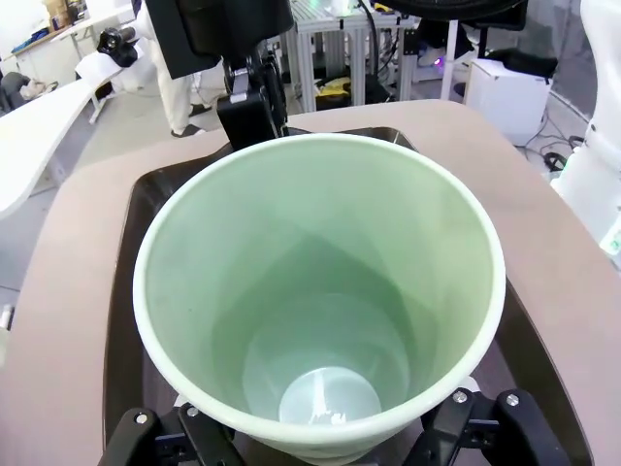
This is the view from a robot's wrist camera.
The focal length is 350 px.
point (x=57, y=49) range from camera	2508 millimeters
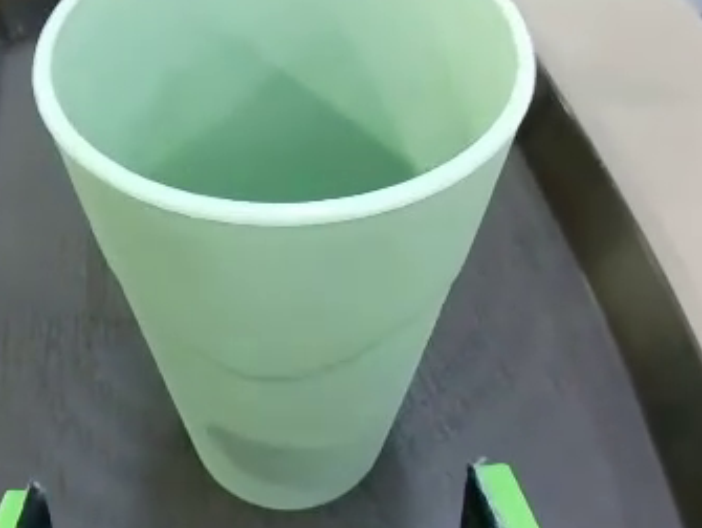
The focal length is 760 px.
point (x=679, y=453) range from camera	251 millimeters
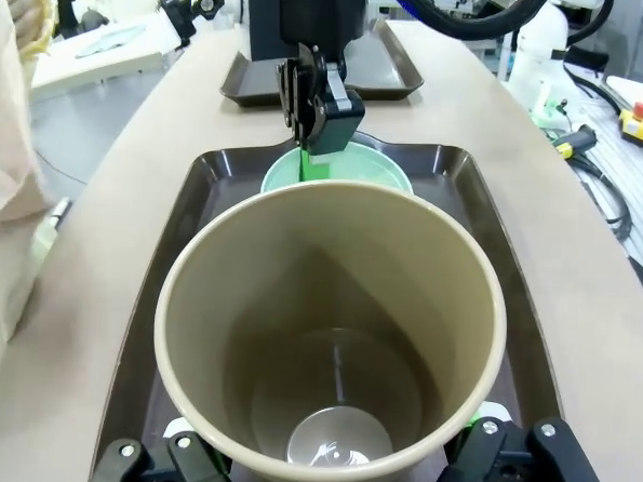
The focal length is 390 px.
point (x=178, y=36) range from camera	209 millimeters
